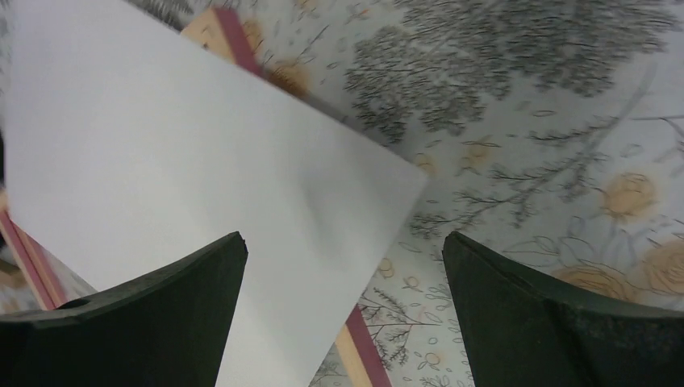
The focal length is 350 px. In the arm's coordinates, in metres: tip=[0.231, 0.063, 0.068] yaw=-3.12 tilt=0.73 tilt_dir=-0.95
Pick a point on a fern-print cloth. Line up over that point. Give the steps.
Fern-print cloth: at (519, 93)
Spot straight below the gripper: (394, 200)
Error right in the picture: about 0.059 m
Error up in the picture: about 0.060 m
Picture right, in the arm's axes = (cos(yaw), sin(yaw)) = (cos(-3.12), sin(-3.12)) = (-1.000, -0.022)
Picture up, in the arm's axes = (-sin(yaw), cos(yaw)) = (0.022, -1.000)
Move = error right * picture right + error up * picture up = 0.059 * (-1.000, -0.022) + 0.060 * (0.022, -1.000) = (-0.058, -0.061) m
Goal = tip + move = (0.231, 0.063) + (-0.058, -0.061) = (0.173, 0.002) m
Distance to move = sqrt((-0.058)^2 + (-0.061)^2) = 0.084 m
Lined up before moving (within 0.02 m)? 0.084 >= 0.02, so no
